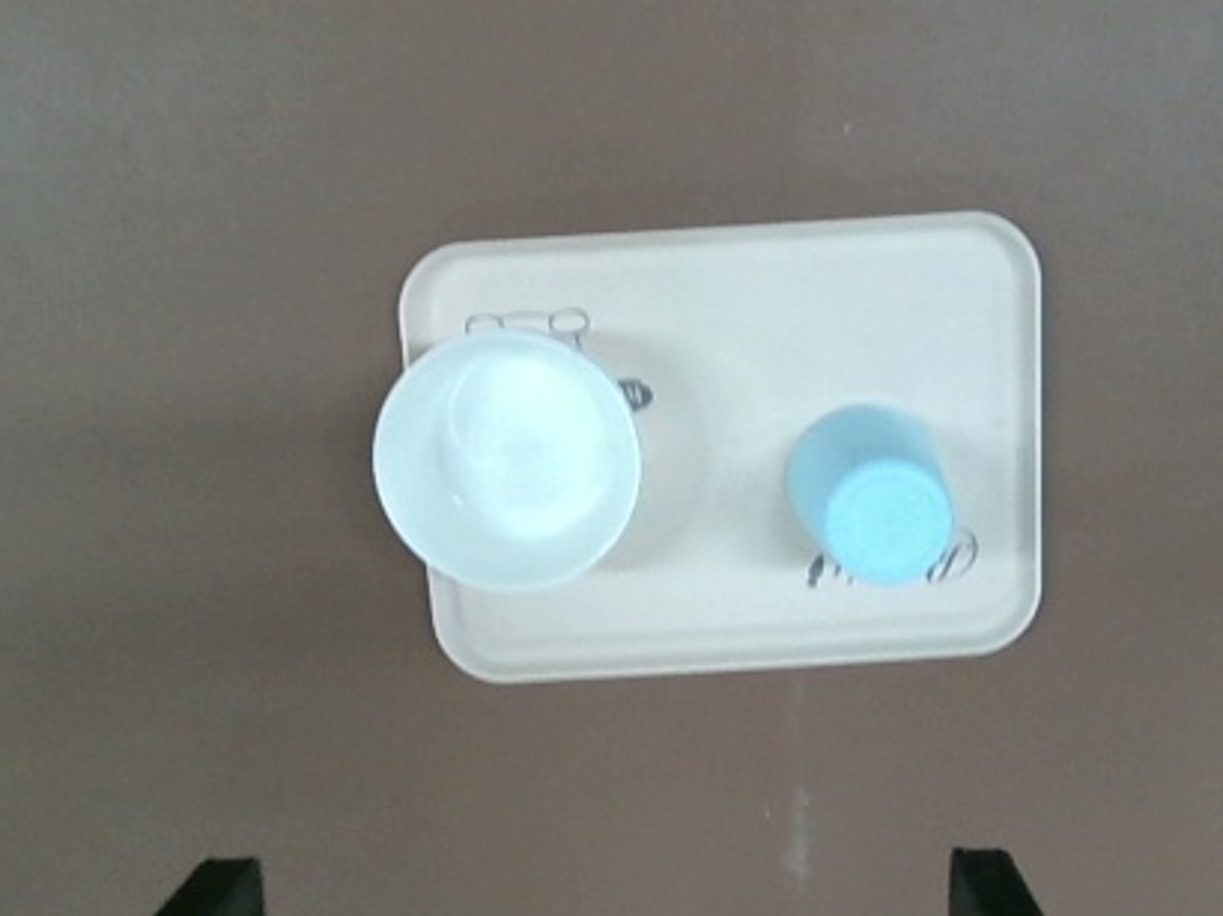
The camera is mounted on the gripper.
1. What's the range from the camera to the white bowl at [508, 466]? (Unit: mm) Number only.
557
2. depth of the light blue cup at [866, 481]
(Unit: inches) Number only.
19.1
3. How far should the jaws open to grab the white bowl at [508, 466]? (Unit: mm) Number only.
119
